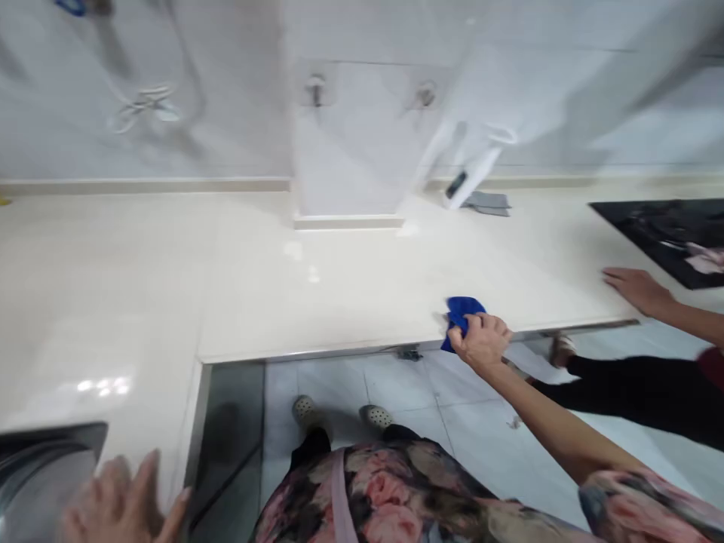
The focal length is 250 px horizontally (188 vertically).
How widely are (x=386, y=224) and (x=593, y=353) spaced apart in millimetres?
1516

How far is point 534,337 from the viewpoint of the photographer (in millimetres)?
1493

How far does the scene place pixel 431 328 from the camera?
0.53 m

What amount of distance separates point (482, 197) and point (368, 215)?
418 mm

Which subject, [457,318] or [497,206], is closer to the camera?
[457,318]

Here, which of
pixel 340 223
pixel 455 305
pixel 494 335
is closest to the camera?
pixel 494 335

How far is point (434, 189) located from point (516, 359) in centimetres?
133.0

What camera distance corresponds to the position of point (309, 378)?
1143 mm

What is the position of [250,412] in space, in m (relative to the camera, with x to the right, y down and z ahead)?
(-0.467, 0.777, 0.987)

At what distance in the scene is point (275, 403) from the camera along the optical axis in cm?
105.1

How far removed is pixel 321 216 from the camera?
0.62 metres

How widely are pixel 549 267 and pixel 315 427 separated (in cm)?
113.0

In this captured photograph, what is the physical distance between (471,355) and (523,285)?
0.37 meters

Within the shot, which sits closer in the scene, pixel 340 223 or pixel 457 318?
pixel 457 318

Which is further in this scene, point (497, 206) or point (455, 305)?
point (497, 206)

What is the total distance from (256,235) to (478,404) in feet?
4.66

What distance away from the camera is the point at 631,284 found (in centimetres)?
69.7

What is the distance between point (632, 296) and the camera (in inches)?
27.03

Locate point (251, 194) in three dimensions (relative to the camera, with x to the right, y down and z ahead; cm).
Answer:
(-28.5, -26.2, 60.8)

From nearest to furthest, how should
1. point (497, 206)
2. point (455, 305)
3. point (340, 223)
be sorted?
1. point (455, 305)
2. point (340, 223)
3. point (497, 206)

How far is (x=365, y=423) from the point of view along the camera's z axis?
104.8 centimetres

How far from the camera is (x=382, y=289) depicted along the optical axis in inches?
23.63

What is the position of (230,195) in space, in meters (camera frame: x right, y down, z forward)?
(-0.339, -0.259, 0.602)
